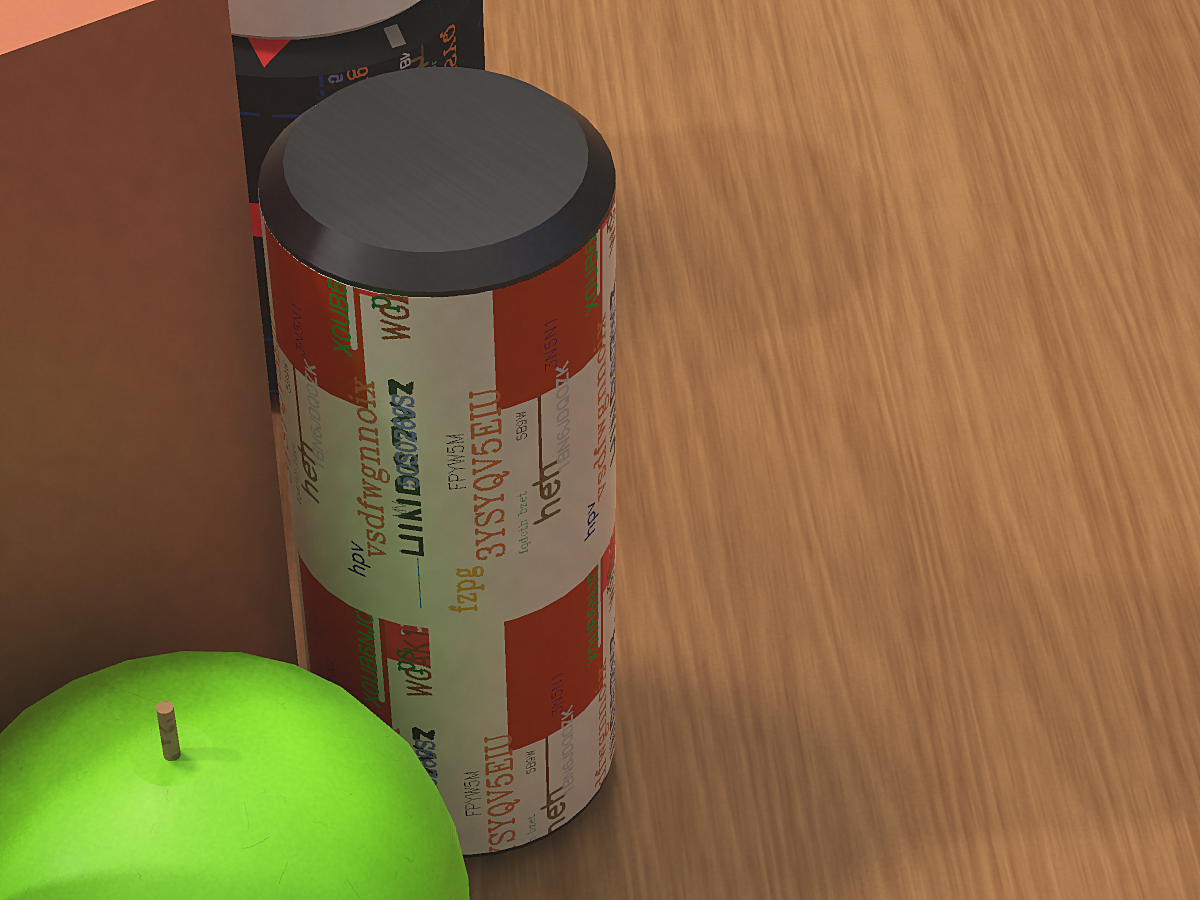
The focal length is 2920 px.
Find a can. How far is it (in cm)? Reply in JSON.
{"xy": [455, 428], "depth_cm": 43.2}
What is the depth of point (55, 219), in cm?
41.0
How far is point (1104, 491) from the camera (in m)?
0.57
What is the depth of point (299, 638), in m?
0.54
